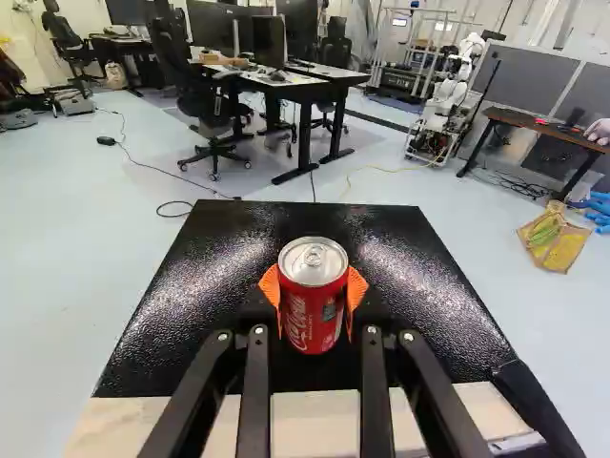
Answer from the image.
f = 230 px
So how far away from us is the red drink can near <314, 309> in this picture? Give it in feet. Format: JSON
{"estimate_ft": 0.6}
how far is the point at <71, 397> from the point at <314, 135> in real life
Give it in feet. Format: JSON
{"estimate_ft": 10.3}
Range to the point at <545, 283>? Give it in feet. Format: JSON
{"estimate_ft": 4.8}
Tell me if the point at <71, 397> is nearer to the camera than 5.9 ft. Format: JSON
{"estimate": true}
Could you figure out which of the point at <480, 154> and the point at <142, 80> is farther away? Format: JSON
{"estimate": "point at <142, 80>"}
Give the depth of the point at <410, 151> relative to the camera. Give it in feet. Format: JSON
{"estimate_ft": 8.9}
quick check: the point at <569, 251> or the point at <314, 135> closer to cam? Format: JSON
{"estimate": "point at <569, 251>"}
